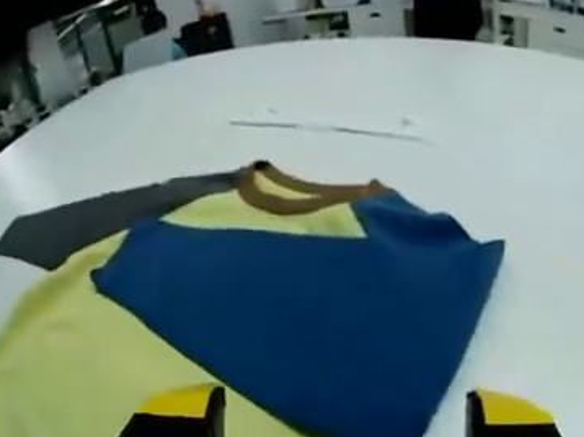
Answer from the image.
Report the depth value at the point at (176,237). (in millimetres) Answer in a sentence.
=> That's 279 mm.
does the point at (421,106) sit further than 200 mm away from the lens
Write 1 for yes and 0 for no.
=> 1
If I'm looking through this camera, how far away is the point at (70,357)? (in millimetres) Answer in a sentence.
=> Its depth is about 206 mm.
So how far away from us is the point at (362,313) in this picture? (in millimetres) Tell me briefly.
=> 180 mm or so.
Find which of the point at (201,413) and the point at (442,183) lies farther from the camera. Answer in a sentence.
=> The point at (442,183) lies farther out.
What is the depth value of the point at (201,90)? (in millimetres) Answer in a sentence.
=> The point at (201,90) sits about 700 mm away.
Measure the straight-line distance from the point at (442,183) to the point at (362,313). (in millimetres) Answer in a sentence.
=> They're about 149 mm apart.
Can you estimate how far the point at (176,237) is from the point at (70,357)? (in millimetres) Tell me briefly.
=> Roughly 134 mm.
